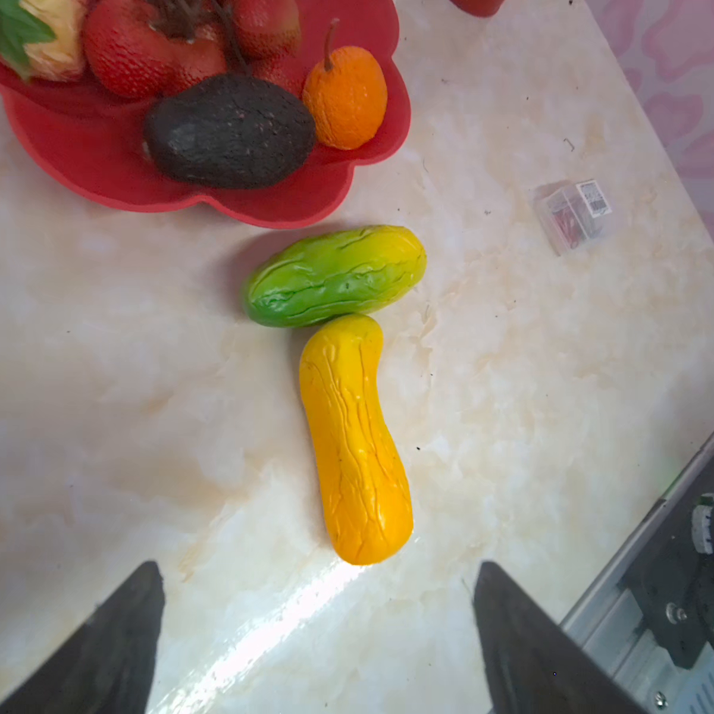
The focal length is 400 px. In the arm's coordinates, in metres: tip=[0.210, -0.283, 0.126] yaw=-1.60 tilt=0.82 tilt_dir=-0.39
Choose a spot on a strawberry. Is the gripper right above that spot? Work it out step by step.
Strawberry: pixel (268, 33)
Spot straight below the gripper: (226, 531)
Error right in the image ≈ -0.003 m
Error up in the image ≈ 0.232 m
Image right, in the arm's axes = (cos(yaw), sin(yaw)) = (cos(-1.60), sin(-1.60)) = (-0.029, -1.000)
Image up, in the arm's axes = (-sin(yaw), cos(yaw)) = (1.000, -0.029)
Move = error right * image right + error up * image up = -0.003 * (-0.029, -1.000) + 0.232 * (1.000, -0.029) = (0.232, -0.004) m
Target = tip + move = (0.210, -0.283) + (0.232, -0.004) = (0.442, -0.287) m
Length of the move = sqrt(0.232^2 + (-0.004)^2) = 0.232 m
Lined up (within 0.02 m)? 0.232 >= 0.02, so no
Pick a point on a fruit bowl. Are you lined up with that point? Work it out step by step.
Fruit bowl: pixel (74, 125)
Spot straight below the gripper: (226, 531)
Error right in the image ≈ -0.089 m
Error up in the image ≈ 0.178 m
Image right, in the arm's axes = (cos(yaw), sin(yaw)) = (cos(-1.60), sin(-1.60)) = (-0.029, -1.000)
Image up, in the arm's axes = (-sin(yaw), cos(yaw)) = (1.000, -0.029)
Move = error right * image right + error up * image up = -0.089 * (-0.029, -1.000) + 0.178 * (1.000, -0.029) = (0.181, 0.084) m
Target = tip + move = (0.210, -0.283) + (0.181, 0.084) = (0.391, -0.199) m
Length of the move = sqrt(0.181^2 + 0.084^2) = 0.200 m
Lined up (within 0.02 m)? 0.200 >= 0.02, so no
